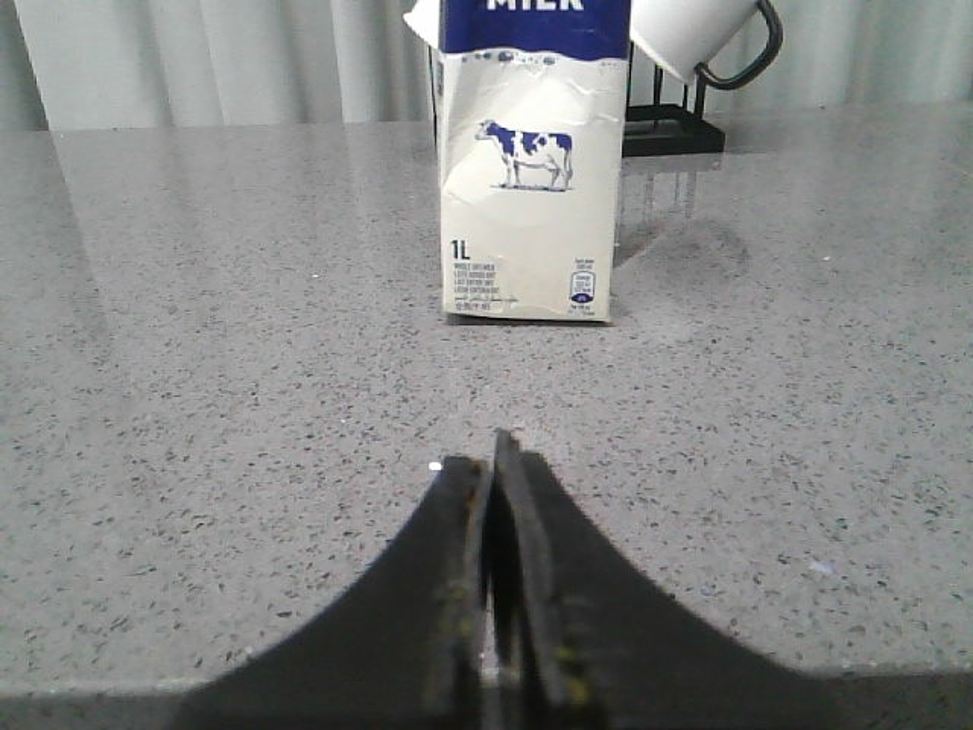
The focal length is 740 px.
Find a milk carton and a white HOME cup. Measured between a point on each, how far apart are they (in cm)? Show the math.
Milk carton: at (532, 75), depth ≈ 28.1 cm
White HOME cup: at (680, 34), depth ≈ 52.6 cm
Difference across the image ≈ 16.3 cm
Depth difference = 52.6 - 28.1 = 24.5 cm
Distance = sqrt(difference across the image^2 + depth difference^2) = sqrt(16.3^2 + 24.5^2) = 29.4 cm
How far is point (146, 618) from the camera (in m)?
0.191
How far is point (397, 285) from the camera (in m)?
0.377
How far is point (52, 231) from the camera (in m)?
0.472
